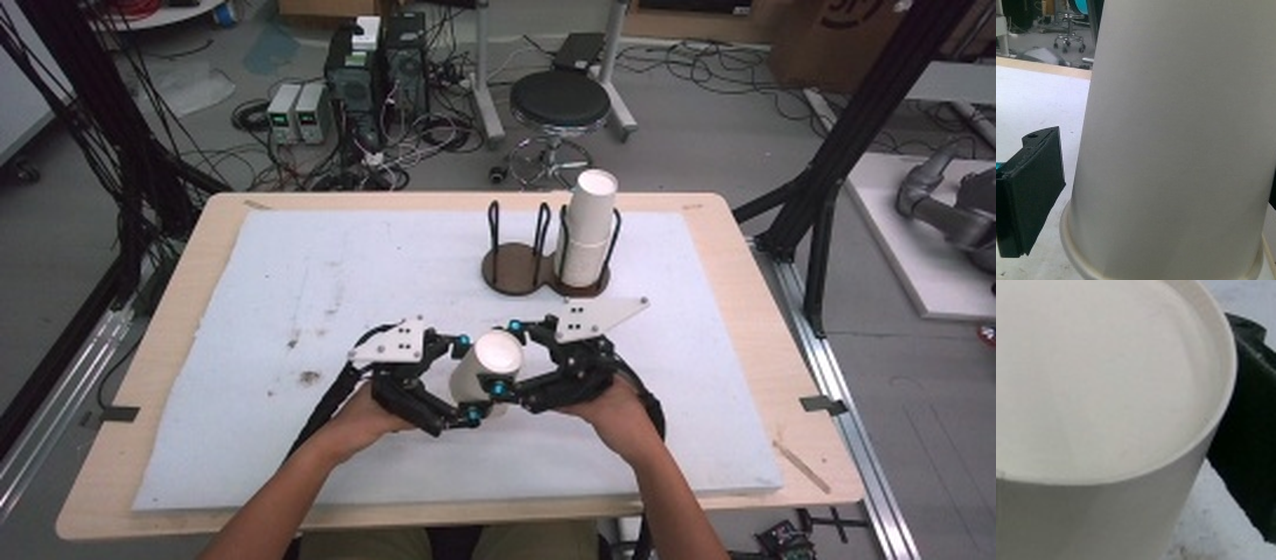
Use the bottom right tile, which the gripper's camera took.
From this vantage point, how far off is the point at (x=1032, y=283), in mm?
90
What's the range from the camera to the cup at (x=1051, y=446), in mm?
76
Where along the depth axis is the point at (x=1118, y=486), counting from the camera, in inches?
2.9
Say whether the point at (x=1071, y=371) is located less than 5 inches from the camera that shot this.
yep
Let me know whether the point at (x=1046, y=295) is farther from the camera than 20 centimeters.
nope
